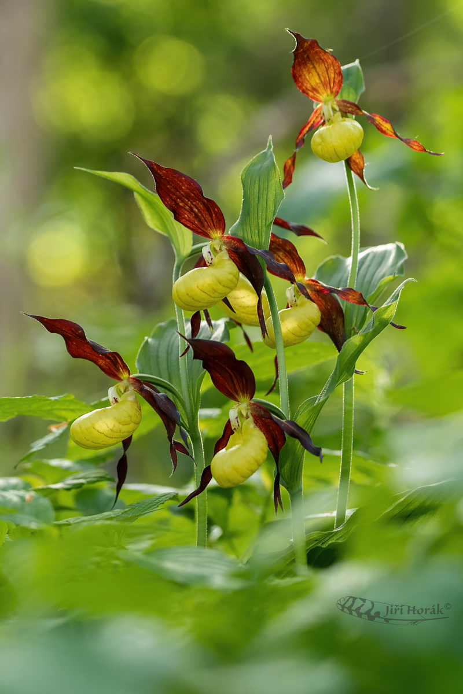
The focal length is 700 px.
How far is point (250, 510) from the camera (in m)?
0.425
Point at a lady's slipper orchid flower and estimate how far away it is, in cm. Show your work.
Pixel: (118, 397)
Edges: (59, 319), (174, 469)
Span in the image = √((174 − 59)² + (469 − 319)²) = 189 px
True span ≈ 8.3 cm
Distance = focal length × true span ÷ span in the image = 700 × 8.3 ÷ 189 = 30.7 cm
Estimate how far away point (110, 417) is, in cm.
30.3
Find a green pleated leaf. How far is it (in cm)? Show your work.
Pixel: (334, 381)
Edges: (282, 481), (409, 279)
Span in the image = √((409 − 282)² + (481 − 279)²) = 239 px
True span ≈ 10.1 cm
Distance = focal length × true span ÷ span in the image = 700 × 10.1 ÷ 239 = 29.6 cm
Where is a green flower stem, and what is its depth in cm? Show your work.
Pixel: (348, 384)
Edges: (337, 525), (348, 167)
Span in the image = √((348 − 337)² + (525 − 167)²) = 358 px
True span ≈ 17.1 cm
Distance = focal length × true span ÷ span in the image = 700 × 17.1 ÷ 358 = 33.4 cm
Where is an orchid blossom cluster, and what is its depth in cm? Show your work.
Pixel: (239, 302)
Edges: (118, 493), (340, 66)
Span in the image = √((340 − 118)² + (493 − 66)²) = 481 px
True span ≈ 21.4 cm
Distance = focal length × true span ÷ span in the image = 700 × 21.4 ÷ 481 = 31.1 cm
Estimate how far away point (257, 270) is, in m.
0.299
